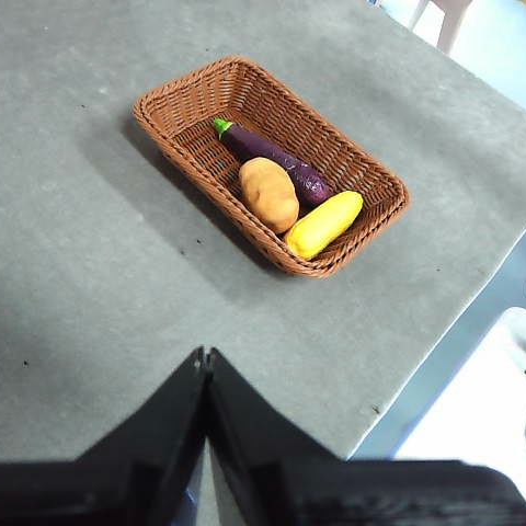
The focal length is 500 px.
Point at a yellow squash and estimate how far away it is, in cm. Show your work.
Position in the image: (322, 225)
Edges: (314, 209), (337, 237)
Apparent size = √((337 − 314)² + (237 − 209)²) = 36 px
Physical size ≈ 3.9 cm
Depth = focal length × physical size / apparent size = 500 × 3.9 / 36 = 54.2 cm
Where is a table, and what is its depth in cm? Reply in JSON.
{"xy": [11, 240], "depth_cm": 50.7}
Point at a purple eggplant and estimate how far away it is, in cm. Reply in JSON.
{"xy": [276, 157], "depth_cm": 58.7}
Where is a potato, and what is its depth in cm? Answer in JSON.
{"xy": [269, 193], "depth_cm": 53.0}
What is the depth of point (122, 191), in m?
0.57
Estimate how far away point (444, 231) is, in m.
0.63
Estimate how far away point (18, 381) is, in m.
0.43
